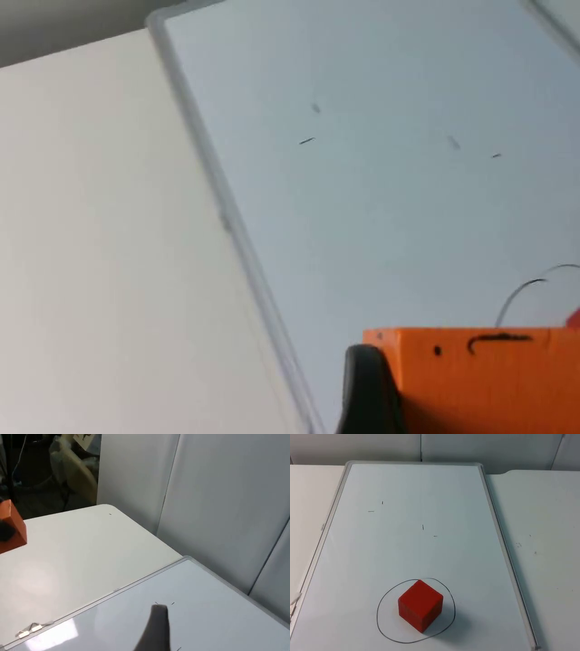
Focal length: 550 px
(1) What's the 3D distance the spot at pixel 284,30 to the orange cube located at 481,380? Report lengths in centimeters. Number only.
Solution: 55.5
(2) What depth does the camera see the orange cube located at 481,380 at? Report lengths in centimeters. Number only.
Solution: 10.2
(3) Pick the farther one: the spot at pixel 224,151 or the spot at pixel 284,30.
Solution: spot at pixel 284,30
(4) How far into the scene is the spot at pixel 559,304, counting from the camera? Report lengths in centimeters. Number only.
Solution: 42.6
